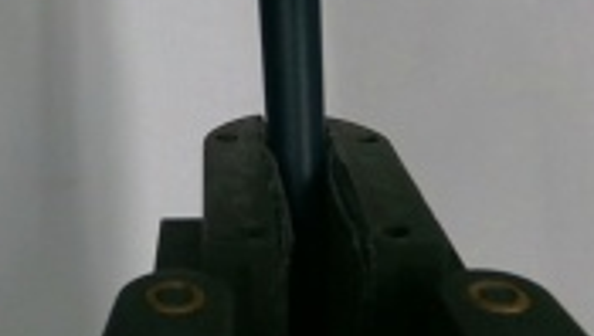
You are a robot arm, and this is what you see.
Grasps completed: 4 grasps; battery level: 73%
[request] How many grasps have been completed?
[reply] 4 grasps have been completed.
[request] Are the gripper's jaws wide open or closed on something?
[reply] Closed on something
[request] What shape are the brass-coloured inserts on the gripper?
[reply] Round rings
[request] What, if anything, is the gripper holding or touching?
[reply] The gripper is holding a thin, dark-blue rod-like object between its jaws.
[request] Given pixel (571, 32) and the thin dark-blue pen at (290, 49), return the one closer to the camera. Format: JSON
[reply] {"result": "thin dark-blue pen at (290, 49)"}
